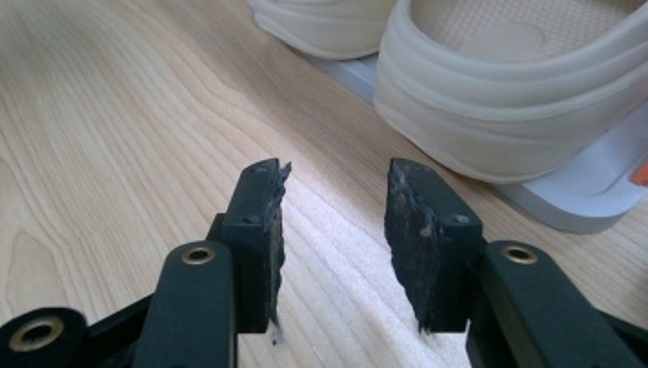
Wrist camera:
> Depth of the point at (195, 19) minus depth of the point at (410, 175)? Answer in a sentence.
Along the optical axis, the point at (195, 19) is offset behind the point at (410, 175) by 171 mm.
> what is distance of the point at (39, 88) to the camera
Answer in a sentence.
The point at (39, 88) sits 241 mm from the camera.
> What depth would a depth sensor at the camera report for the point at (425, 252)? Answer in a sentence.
Along the camera's viewing axis, the point at (425, 252) is 83 mm out.
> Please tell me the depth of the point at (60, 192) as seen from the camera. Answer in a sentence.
The point at (60, 192) sits 192 mm from the camera.
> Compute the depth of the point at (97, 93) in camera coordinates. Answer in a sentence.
The point at (97, 93) lies at roughly 232 mm from the camera.
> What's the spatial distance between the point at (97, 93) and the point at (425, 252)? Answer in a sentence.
distance from the point at (97, 93) to the point at (425, 252) is roughly 229 mm
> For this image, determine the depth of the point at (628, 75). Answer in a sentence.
In this image, the depth of the point at (628, 75) is roughly 135 mm.
